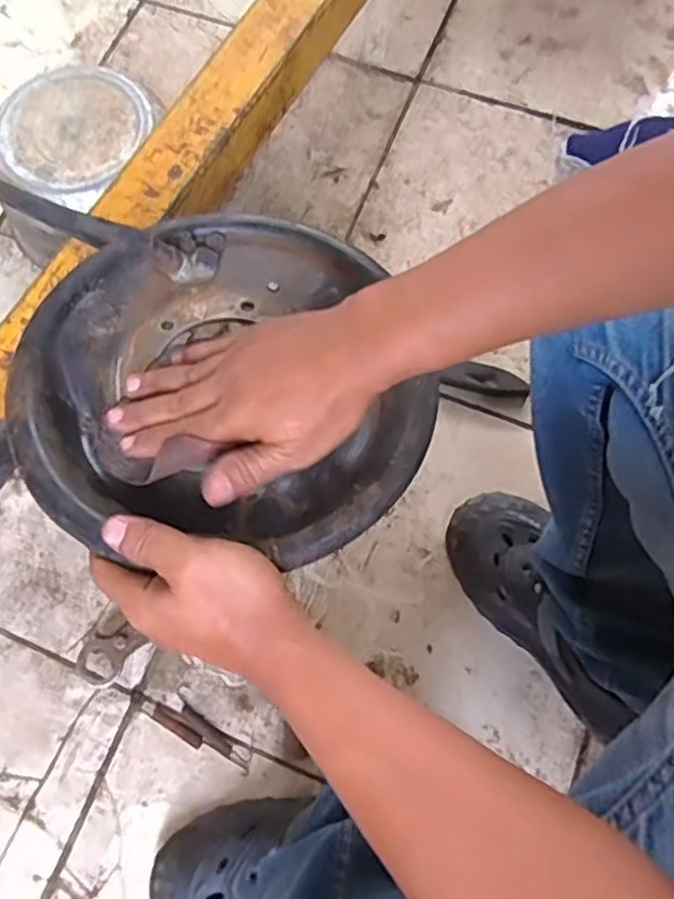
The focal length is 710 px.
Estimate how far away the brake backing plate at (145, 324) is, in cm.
46.3
